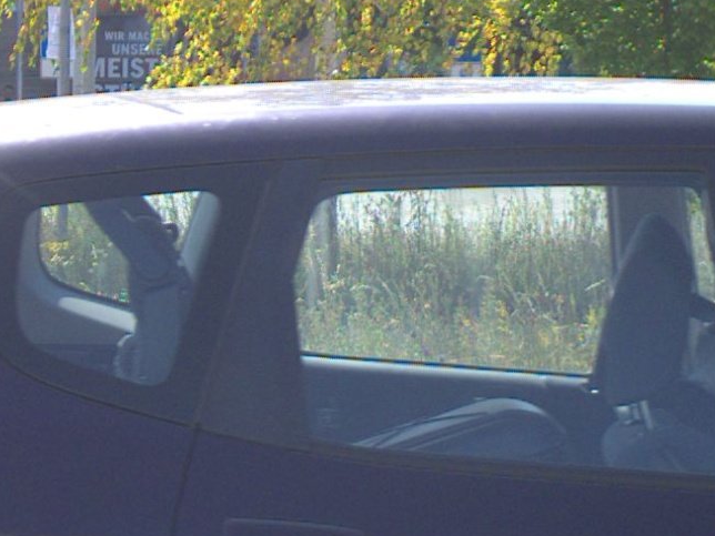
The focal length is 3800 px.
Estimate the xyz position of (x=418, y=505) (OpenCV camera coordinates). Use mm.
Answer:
(82, 320, 5174)

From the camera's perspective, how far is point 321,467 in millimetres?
5538

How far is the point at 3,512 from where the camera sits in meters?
5.08

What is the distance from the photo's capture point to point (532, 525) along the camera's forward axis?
598 centimetres

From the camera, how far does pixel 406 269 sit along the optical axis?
5533 millimetres

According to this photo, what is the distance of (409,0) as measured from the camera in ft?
75.5

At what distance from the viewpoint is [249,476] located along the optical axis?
5.46 metres

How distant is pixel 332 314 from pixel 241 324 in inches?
22.7

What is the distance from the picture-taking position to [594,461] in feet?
21.7

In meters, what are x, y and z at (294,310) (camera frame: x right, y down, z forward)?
(-0.09, 0.06, 5.47)

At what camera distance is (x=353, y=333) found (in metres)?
5.19

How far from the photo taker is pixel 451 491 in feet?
16.8

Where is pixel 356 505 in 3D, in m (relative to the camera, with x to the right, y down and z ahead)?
(0.00, 0.33, 5.27)
